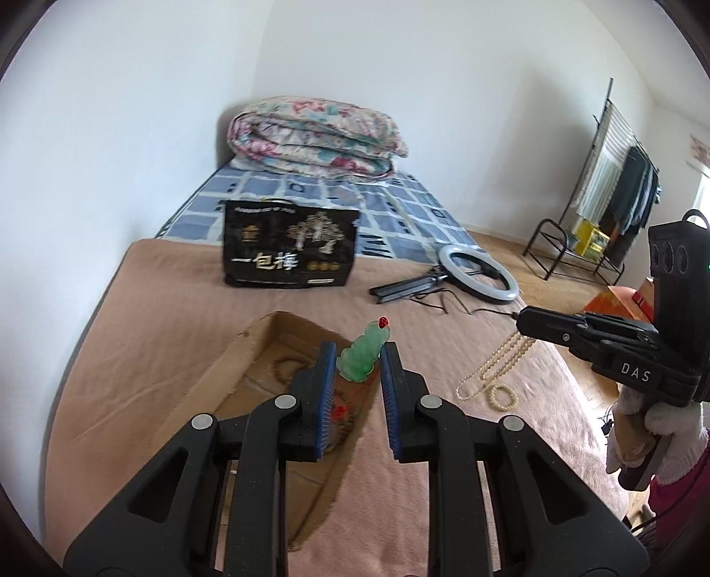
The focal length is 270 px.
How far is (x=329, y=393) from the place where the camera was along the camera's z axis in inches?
3.56

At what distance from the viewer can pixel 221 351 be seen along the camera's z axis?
0.345 m

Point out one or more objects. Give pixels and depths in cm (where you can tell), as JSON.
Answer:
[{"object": "cream pearl necklace", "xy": [492, 365]}, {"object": "open cardboard box", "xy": [248, 355], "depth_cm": 32.8}, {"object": "green jade pendant", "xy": [362, 355], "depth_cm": 11.9}, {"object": "cream bead bracelet", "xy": [504, 396]}, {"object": "black printed bag", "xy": [288, 250], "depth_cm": 45.4}, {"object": "folded floral quilt", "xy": [317, 132], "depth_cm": 96.4}]

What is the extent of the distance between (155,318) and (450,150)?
1.750m

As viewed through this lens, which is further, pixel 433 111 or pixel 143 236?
pixel 433 111

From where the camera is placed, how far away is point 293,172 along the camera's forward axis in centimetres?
103.7

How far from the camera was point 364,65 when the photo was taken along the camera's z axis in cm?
115.4

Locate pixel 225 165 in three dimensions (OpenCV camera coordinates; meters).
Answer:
(-0.576, -0.507, 1.035)

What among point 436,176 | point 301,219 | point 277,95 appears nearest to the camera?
point 301,219

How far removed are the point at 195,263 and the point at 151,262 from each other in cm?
9.9

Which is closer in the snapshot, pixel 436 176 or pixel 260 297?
pixel 260 297

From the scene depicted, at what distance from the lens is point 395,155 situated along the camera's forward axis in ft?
3.573

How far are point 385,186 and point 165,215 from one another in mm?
937

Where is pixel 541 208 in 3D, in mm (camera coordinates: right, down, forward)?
(1575, -609, 1881)

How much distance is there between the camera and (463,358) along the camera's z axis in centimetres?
44.9

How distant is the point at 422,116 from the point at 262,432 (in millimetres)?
1719

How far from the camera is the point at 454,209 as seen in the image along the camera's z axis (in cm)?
181.9

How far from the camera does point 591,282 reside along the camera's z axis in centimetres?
198.3
